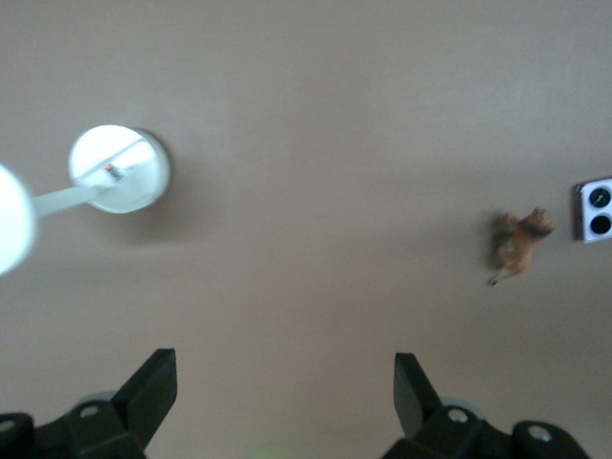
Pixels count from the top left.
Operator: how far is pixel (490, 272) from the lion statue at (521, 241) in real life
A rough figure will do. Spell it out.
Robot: Seventy-seven millimetres.
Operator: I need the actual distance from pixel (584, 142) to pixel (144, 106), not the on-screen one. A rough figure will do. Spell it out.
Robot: Six hundred seventeen millimetres.
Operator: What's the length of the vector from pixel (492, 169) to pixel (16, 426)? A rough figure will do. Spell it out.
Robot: Five hundred sixty-five millimetres.
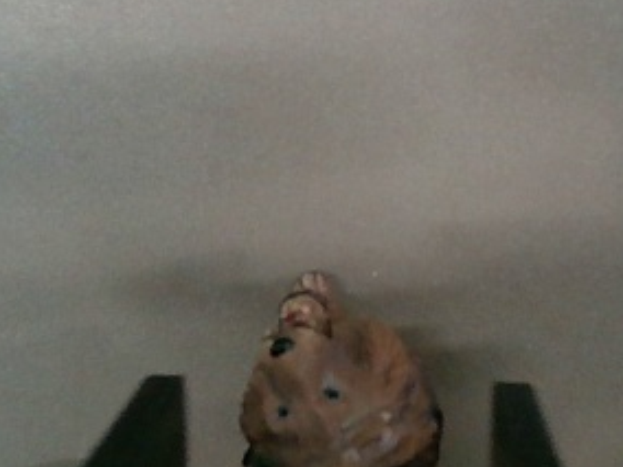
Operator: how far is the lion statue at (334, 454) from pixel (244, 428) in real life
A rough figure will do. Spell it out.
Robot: Sixteen millimetres.
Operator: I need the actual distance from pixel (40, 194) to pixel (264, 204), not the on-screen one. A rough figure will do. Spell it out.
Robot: Fifty-one millimetres.
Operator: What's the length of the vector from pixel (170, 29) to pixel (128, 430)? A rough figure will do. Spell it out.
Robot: Eighty-five millimetres.
